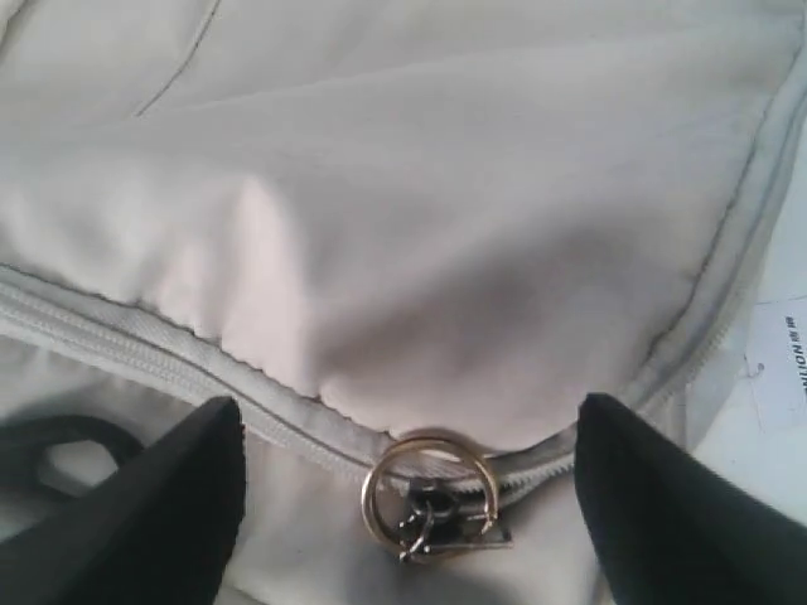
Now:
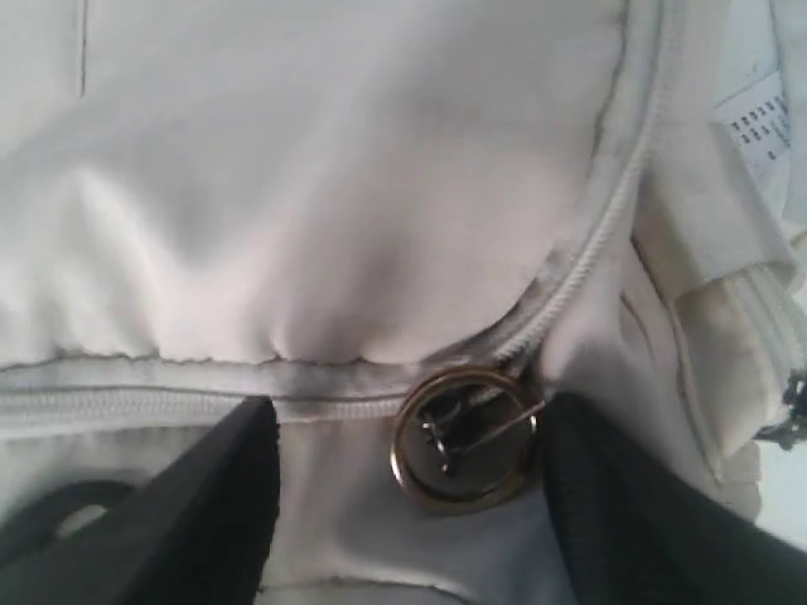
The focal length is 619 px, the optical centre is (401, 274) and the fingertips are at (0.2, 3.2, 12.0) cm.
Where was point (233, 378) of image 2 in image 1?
[274, 397]
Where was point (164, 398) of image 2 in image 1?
[206, 383]
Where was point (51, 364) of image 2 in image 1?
[126, 308]
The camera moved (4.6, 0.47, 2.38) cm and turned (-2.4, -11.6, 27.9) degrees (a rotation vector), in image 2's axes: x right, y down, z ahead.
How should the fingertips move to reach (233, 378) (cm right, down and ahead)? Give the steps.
Match in image 1: (274, 397)
Lens distortion: small
With the camera's turn undone = (274, 397) rotated by (2.4, 11.6, -27.9) degrees = (461, 384)
Disparity in x = 461 - 233 = 228 px
Pixels from centre = 461 - 401 = 60 px
Depth = (focal length * move right - pixels from centre * move ahead) / disparity = (619 * 4.6 - 60 * 2.38) / 228 = (2847.4 - 142.8) / 228 = 2704.6 / 228 = 11.9 cm
Right of the camera = (x - centre x) * depth / focal length = (233 - 401) * 11.9 / 619 = -3.2 cm
Down from the camera = (y - centre y) * depth / focal length = (378 - 274) * 11.9 / 619 = 2.0 cm
Offset = (right, down, depth) - fingertips = (-3.2, 2.0, 11.9) - (0.2, 3.2, 12.0) = (-3.4, -1.2, -0.1) cm
Between the fingers? maybe
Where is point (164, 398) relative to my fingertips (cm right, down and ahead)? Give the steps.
Match in image 1: (206, 383)
Lens distortion: small
With the camera's turn undone = (206, 383) rotated by (2.4, 11.6, -27.9) degrees = (397, 400)
Disparity in x = 397 - 164 = 233 px
Pixels from centre = 397 - 401 = -4 px
Depth = (focal length * move right - pixels from centre * move ahead) / disparity = (619 * 4.6 - (-4) * 2.38) / 233 = (2847.4 - (-9.52)) / 233 = 2856.92 / 233 = 12.3 cm
Right of the camera = (x - centre x) * depth / focal length = (164 - 401) * 12.3 / 619 = -4.7 cm
Down from the camera = (y - centre y) * depth / focal length = (398 - 274) * 12.3 / 619 = 2.5 cm
Offset = (right, down, depth) - fingertips = (-4.7, 2.5, 12.3) - (0.2, 3.2, 12.0) = (-4.9, -0.7, 0.3) cm
Between the fingers? maybe
